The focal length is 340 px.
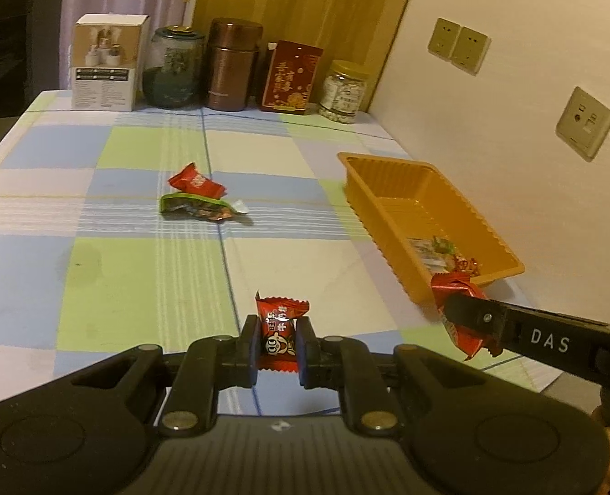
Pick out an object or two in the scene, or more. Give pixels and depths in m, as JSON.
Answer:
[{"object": "orange tray", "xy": [426, 208], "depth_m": 0.584}, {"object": "green packet", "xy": [198, 208], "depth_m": 0.401}, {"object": "red packet", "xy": [197, 180], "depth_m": 0.426}, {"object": "checked tablecloth", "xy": [130, 244], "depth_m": 0.348}, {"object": "small red candy", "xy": [281, 333], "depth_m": 0.144}, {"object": "crumpled red wrapper", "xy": [458, 287], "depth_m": 0.204}]

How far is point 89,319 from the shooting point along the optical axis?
267mm

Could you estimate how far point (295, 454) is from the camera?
5.2 centimetres

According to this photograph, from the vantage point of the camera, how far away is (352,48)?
74.8cm

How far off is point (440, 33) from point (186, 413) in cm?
82.1

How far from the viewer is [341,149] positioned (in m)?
0.67

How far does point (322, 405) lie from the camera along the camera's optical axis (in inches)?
11.06

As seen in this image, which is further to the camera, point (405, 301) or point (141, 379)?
point (405, 301)

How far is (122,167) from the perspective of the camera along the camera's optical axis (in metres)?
0.44

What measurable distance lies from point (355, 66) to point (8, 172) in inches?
29.65

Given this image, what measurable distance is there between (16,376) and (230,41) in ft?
2.14

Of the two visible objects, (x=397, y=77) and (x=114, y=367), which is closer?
(x=114, y=367)

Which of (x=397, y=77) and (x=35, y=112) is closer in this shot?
(x=35, y=112)

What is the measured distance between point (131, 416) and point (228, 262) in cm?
32.3

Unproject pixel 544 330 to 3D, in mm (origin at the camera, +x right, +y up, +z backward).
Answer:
(99, -34, -112)

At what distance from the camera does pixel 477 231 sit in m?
0.50

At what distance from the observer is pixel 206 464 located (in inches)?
1.88

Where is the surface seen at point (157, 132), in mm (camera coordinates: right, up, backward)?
(-258, 204, -538)
